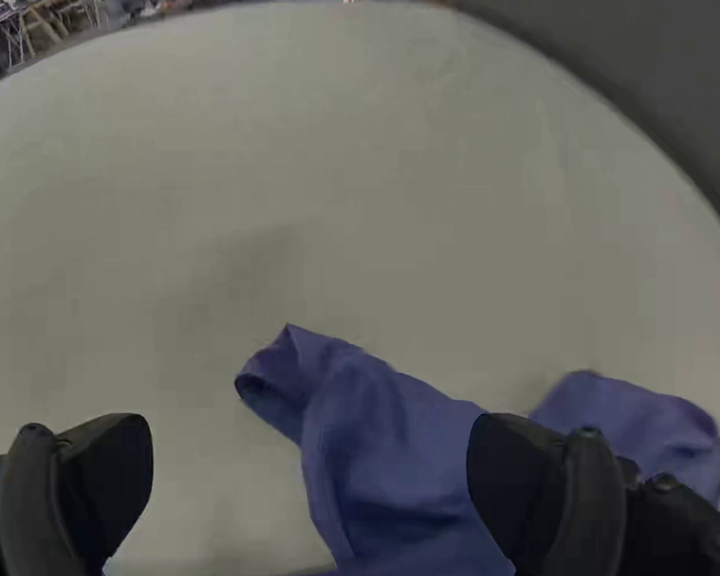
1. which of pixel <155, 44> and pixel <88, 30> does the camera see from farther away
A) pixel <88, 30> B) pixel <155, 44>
A
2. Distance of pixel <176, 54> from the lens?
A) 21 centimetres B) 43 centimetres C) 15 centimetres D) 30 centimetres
B
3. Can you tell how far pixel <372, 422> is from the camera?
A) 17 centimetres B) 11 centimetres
A
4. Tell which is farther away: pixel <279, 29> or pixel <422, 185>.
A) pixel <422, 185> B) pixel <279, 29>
B
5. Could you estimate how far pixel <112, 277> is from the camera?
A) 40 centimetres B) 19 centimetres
B
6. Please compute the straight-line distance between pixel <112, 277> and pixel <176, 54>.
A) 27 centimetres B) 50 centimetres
B
